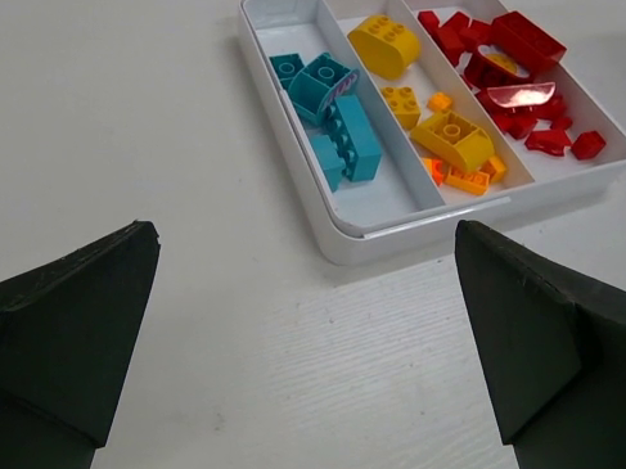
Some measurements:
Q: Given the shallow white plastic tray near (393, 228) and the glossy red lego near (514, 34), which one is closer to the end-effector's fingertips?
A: shallow white plastic tray
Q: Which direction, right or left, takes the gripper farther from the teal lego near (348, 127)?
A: left
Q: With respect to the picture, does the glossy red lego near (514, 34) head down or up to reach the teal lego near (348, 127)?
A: down
